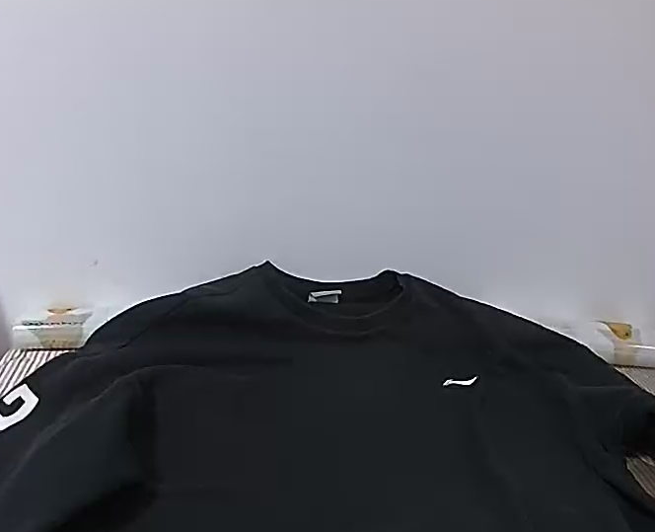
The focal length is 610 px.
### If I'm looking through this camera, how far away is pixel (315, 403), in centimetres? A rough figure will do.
59 cm

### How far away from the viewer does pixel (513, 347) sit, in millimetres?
717 mm

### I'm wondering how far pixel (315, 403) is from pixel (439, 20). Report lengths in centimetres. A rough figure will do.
47 cm

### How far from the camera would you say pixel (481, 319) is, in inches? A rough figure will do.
29 in

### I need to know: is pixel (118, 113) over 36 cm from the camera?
Yes

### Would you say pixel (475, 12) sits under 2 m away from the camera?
Yes

